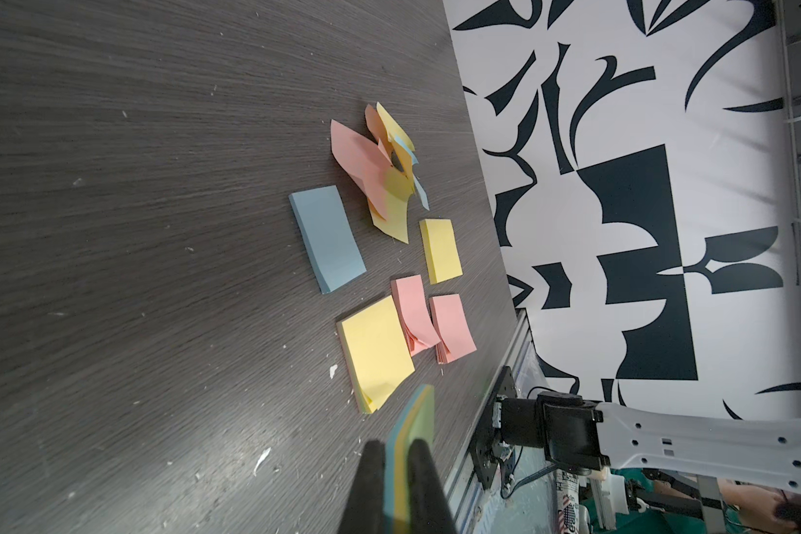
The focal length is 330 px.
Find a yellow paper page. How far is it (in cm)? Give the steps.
Location: (444, 266)
Edges: (435, 219), (446, 279)
Size in the image = sqrt((446 - 435)^2 + (279 - 219)^2) = 61 px
Actual size ≈ 7.6 cm
Depth = focal length * actual size / size in the image = 330 * 7.6 / 61 = 41.1 cm
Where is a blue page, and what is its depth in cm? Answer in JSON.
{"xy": [334, 254], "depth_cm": 26.9}
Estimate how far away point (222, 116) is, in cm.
21.1
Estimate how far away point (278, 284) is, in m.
0.229
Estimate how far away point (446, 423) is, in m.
0.392
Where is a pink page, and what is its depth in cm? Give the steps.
Location: (421, 335)
Edges: (403, 278), (426, 349)
Size in the image = sqrt((426 - 403)^2 + (349 - 278)^2) = 75 px
Actual size ≈ 7.6 cm
Depth = focal length * actual size / size in the image = 330 * 7.6 / 75 = 33.4 cm
